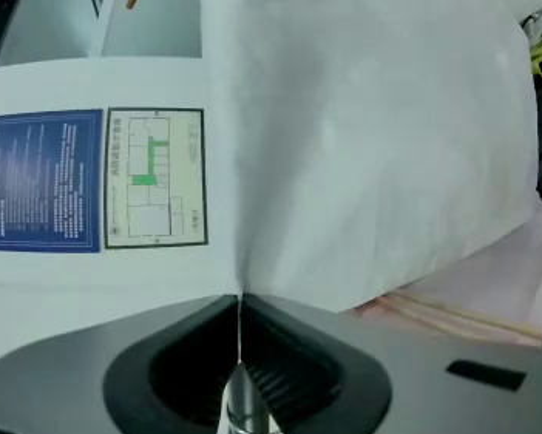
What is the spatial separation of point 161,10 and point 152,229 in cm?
102.1

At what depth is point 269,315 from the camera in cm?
9.2

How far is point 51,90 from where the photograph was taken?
328mm

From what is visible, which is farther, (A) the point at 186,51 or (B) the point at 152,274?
(A) the point at 186,51

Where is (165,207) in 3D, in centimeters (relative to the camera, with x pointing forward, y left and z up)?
(44.1, 21.1, 1.5)

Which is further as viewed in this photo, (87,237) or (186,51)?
(186,51)

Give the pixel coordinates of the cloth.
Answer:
(363, 68)

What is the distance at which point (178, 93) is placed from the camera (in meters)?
0.444

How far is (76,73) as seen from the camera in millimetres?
349

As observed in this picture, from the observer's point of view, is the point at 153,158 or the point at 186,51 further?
the point at 186,51

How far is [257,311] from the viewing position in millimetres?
97

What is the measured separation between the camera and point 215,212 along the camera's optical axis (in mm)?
482

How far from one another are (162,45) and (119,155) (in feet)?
2.276

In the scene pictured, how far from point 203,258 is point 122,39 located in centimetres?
95.2

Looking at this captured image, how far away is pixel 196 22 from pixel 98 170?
2.914 ft

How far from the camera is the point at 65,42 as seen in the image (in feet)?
2.200

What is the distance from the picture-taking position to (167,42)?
749 millimetres

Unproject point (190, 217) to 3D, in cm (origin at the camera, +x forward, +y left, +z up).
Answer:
(46.1, 16.4, -0.2)
